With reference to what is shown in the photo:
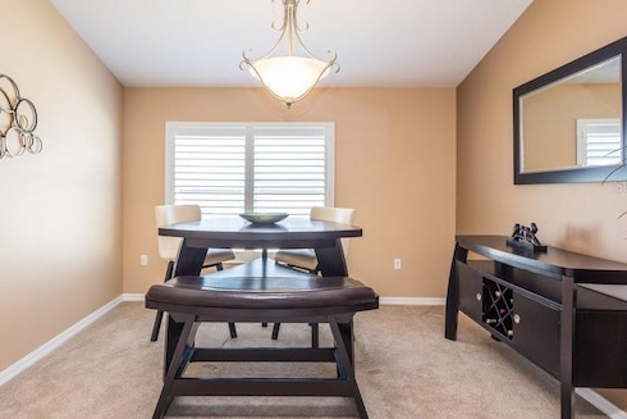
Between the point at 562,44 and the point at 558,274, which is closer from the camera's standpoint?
the point at 558,274

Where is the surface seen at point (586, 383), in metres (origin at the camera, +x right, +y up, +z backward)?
(1.19, -0.76, -1.86)

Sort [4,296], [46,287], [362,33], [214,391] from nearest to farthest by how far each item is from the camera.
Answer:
1. [214,391]
2. [4,296]
3. [46,287]
4. [362,33]

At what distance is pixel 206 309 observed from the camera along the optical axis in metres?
1.68

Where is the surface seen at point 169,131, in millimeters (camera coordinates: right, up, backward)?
(-1488, 807, -3817)

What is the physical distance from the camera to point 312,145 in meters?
3.93

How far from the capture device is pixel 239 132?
3.88m

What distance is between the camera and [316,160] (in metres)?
3.94

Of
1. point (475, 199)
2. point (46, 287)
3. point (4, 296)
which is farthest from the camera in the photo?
point (475, 199)

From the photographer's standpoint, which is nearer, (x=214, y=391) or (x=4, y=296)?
(x=214, y=391)

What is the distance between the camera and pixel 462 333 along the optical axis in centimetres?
324

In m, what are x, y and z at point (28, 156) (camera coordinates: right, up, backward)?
(-1.85, 0.34, -2.34)

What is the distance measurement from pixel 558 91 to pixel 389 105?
1654 mm

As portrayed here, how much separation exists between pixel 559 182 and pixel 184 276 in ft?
7.68

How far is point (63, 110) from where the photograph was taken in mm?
2694

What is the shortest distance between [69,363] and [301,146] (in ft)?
8.68

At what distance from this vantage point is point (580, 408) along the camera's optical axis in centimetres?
226

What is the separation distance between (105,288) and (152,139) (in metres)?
1.52

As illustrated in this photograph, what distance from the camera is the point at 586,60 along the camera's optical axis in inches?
89.7

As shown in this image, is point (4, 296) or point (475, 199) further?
point (475, 199)

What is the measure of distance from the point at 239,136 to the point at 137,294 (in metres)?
1.92

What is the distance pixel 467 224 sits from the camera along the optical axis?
381 centimetres

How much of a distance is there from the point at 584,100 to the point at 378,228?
2.08 meters
